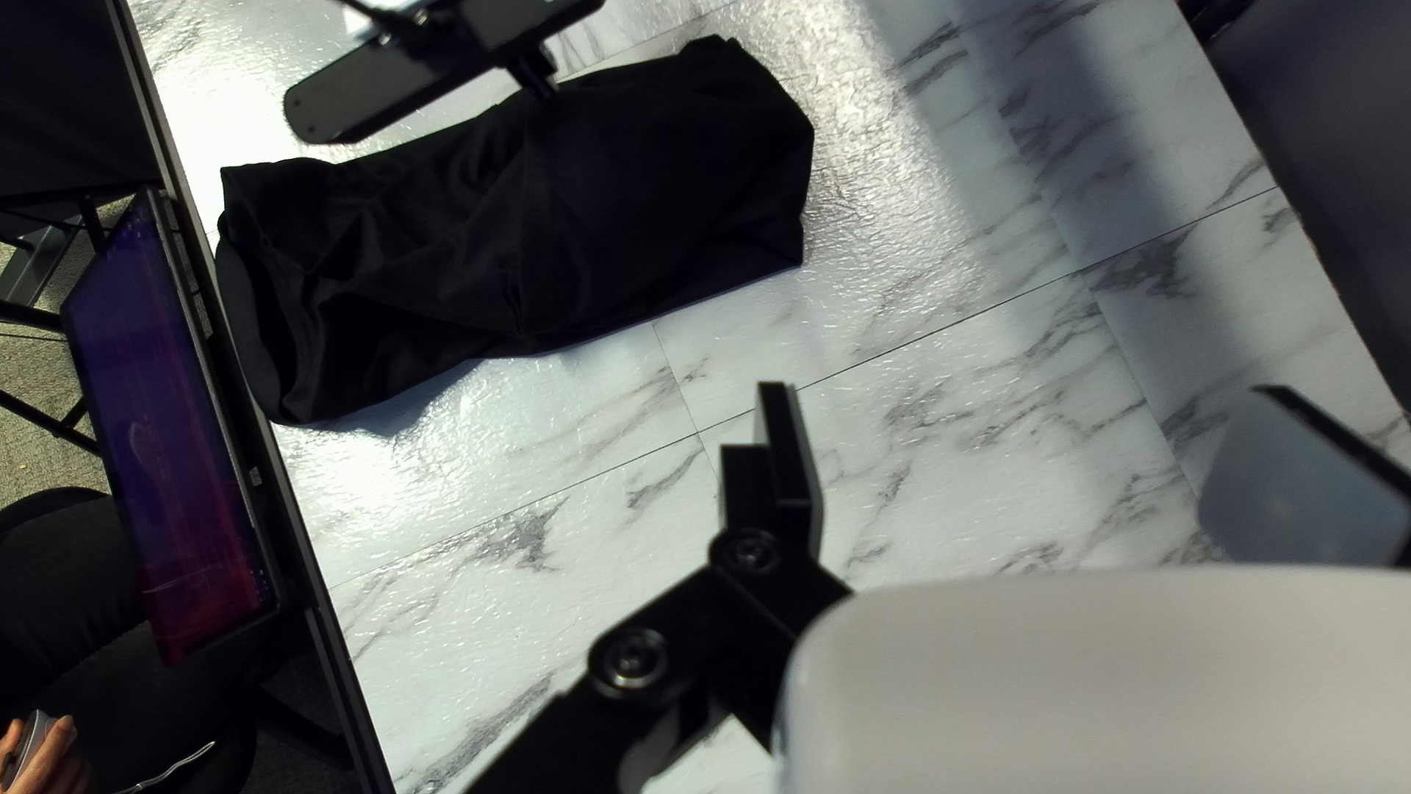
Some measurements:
What's the shirt's width?
1: 34cm
2: 19cm
Answer: 2
Out of the grey plate and the monitor, which is closer in?
1: the monitor
2: the grey plate
Answer: 2
What is the true 3D distance from the shirt at (516, 237) to the grey plate at (1294, 486)?
1: 52cm
2: 497cm
3: 110cm
4: 234cm
Answer: 1
What is the real-world size of the shirt at its longest?
1: 21cm
2: 10cm
3: 100cm
4: 46cm
Answer: 4
